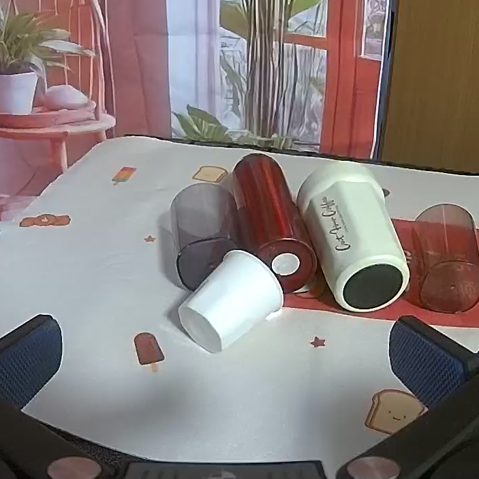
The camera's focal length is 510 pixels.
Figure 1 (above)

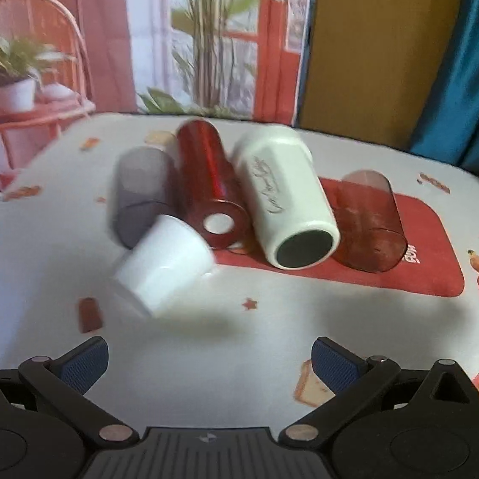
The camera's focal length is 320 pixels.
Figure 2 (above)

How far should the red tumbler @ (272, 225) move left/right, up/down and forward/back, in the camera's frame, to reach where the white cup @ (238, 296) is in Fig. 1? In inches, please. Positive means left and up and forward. [1.3, -2.0, -3.2]
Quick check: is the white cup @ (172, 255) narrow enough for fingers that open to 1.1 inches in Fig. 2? No
